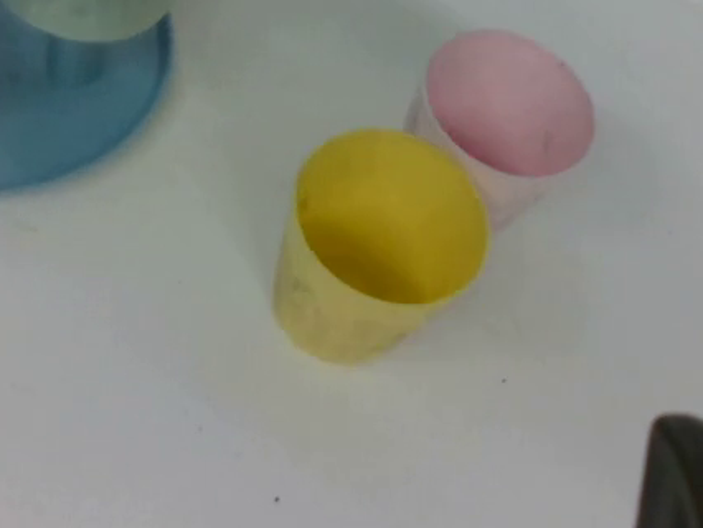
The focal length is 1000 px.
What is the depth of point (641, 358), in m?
0.464
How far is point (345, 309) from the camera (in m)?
0.358
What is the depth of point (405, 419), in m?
0.417
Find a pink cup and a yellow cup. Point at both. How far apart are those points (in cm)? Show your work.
Pink cup: pixel (497, 99), depth ~ 44.6 cm
Yellow cup: pixel (386, 230), depth ~ 42.0 cm
Gap across the image ~ 7.7 cm
Depth gap = 44.6 - 42.0 = 2.6 cm
Total distance = sqrt(gap across the image**2 + depth gap**2) = sqrt(7.7**2 + 2.6**2) = 8.1 cm
